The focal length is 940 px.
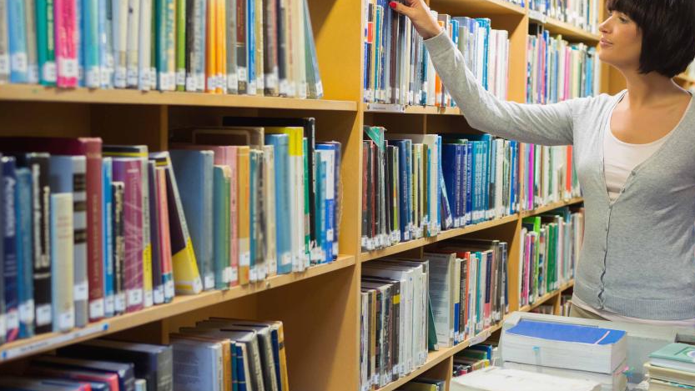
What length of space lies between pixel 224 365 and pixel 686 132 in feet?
4.08

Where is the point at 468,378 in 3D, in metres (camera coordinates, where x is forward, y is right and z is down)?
(1.71, 0.22, 0.33)

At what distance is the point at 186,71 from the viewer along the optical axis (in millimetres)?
1874

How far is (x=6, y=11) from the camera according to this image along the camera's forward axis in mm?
1445

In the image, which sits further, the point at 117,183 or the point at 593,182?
the point at 593,182

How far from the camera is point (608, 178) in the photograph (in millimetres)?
2392

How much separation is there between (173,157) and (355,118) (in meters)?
0.68

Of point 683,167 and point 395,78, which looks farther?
point 395,78

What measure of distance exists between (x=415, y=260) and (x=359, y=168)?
692 millimetres

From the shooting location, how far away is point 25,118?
1916 millimetres

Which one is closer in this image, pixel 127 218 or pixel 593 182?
pixel 127 218

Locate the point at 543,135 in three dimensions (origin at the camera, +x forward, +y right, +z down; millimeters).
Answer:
(2724, 570, -174)

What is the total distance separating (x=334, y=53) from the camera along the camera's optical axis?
254 cm

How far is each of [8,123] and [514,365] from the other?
112 centimetres

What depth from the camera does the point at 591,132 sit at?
8.19 ft

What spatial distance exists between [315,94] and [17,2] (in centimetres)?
98

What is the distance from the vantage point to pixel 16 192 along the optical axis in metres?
1.45

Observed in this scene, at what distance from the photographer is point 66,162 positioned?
1.54 meters

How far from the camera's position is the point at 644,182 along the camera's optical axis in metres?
2.31

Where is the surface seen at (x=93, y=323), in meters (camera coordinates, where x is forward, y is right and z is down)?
(1.62, -0.43, 0.22)

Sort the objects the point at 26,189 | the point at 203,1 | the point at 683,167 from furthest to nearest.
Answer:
the point at 683,167 → the point at 203,1 → the point at 26,189

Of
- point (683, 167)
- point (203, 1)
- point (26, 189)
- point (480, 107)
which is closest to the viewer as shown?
point (26, 189)

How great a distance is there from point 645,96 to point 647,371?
803 millimetres
